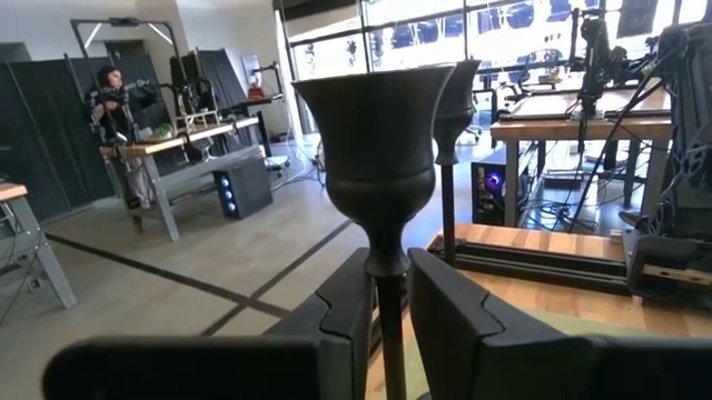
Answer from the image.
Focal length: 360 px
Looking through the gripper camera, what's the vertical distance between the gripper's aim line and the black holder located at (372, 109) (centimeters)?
4.8 centimetres up
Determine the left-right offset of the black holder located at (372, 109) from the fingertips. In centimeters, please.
0.7 centimetres to the left
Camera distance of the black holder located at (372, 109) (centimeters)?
7.7 centimetres
